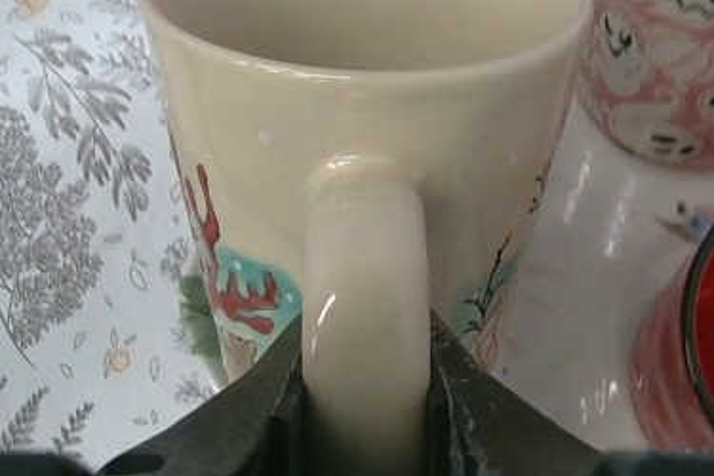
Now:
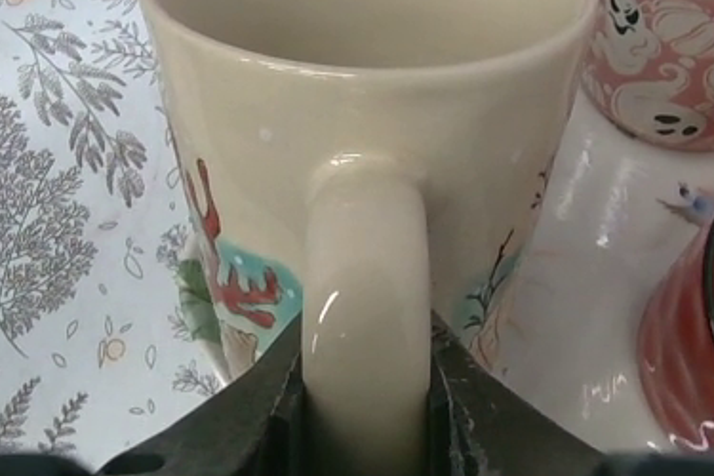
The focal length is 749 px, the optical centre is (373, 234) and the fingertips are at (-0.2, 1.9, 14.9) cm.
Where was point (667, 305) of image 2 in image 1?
[655, 328]
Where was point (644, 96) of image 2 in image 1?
[640, 116]
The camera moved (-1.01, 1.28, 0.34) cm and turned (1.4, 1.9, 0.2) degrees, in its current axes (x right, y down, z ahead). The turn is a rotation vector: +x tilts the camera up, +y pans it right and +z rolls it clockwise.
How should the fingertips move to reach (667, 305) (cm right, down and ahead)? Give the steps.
Same point in image 1: (655, 328)
Lens distortion: small
Corrected for the turn = (655, 328) rotated by (-1.4, -1.9, -0.2) degrees = (628, 344)
Disparity in x = 628 − 667 = -39 px
Pixels from centre = 628 − 373 = 255 px
Depth = (focal length × move right − pixels from centre × move ahead) / disparity = (749 × (-1.01) − 255 × 0.34) / (-39) = (-756.49 − 86.7) / (-39) = -843.19 / (-39) = 21.6 cm
Right of the camera = (x − centre x) × depth / focal length = (667 − 373) × 21.6 / 749 = 8.5 cm
Down from the camera = (y − centre y) × depth / focal length = (305 − 234) × 21.6 / 749 = 2.0 cm
From the fingertips = (right, down, depth) − fingertips = (8.5, 2.0, 21.6) − (-0.2, 1.9, 14.9) = (8.7, 0.1, 6.7) cm
Is that point where the fingertips would close? no
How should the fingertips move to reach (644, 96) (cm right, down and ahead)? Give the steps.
Same point in image 1: (640, 116)
Lens distortion: small
Corrected for the turn = (640, 116) rotated by (-1.4, -1.9, -0.2) degrees = (611, 135)
Disparity in y = 135 − 96 = 39 px
Pixels from centre = 135 − 234 = -99 px
Depth = (focal length × move down − pixels from centre × move ahead) / disparity = (749 × 1.28 − (-99) × 0.34) / 39 = (958.72 − (-33.66)) / 39 = 992.38 / 39 = 25.4 cm
Right of the camera = (x − centre x) × depth / focal length = (644 − 373) × 25.4 / 749 = 9.2 cm
Down from the camera = (y − centre y) × depth / focal length = (96 − 234) × 25.4 / 749 = -4.7 cm
From the fingertips = (right, down, depth) − fingertips = (9.2, -4.7, 25.4) − (-0.2, 1.9, 14.9) = (9.4, -6.6, 10.5) cm
Is that point where the fingertips would close? no
